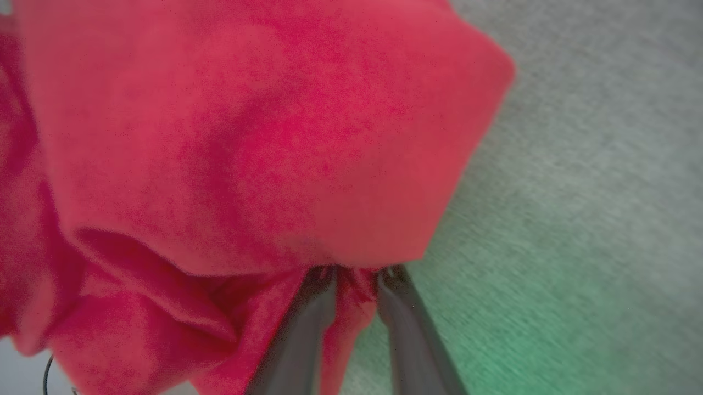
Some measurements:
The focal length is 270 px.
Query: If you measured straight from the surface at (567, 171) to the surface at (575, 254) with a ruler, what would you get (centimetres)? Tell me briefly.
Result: It comes to 2.3 centimeters.
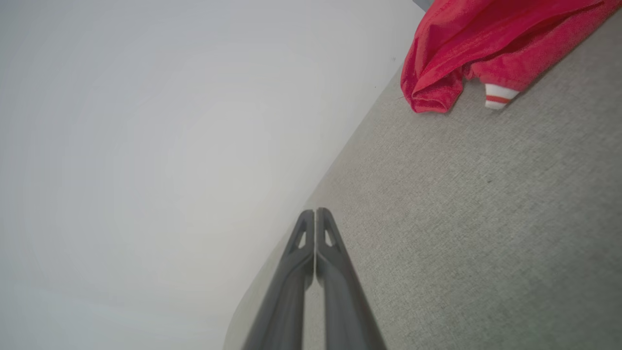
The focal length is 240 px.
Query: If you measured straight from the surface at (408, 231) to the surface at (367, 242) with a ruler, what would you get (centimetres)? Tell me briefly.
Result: It comes to 5.3 centimeters.
